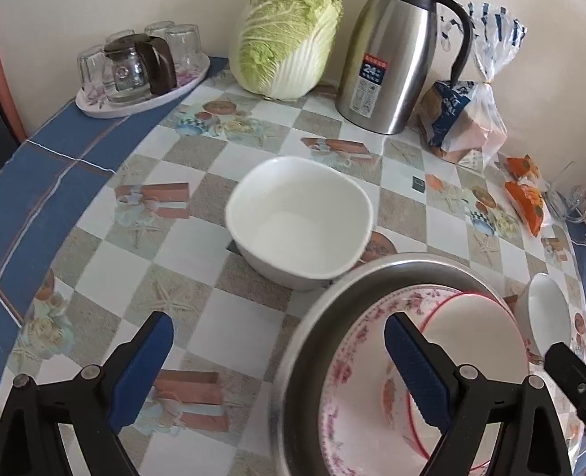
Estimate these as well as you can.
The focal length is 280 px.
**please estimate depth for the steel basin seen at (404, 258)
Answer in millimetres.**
198 millimetres

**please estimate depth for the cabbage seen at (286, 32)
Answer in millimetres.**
280 millimetres

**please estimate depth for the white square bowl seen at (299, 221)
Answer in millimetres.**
279 millimetres

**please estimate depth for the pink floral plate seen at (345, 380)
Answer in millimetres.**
166 millimetres

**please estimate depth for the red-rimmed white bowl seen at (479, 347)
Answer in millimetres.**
158 millimetres

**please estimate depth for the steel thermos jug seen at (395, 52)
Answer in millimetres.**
288 millimetres

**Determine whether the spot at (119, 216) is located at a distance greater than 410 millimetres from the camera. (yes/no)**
no

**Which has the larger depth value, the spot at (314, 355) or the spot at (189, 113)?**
the spot at (189, 113)

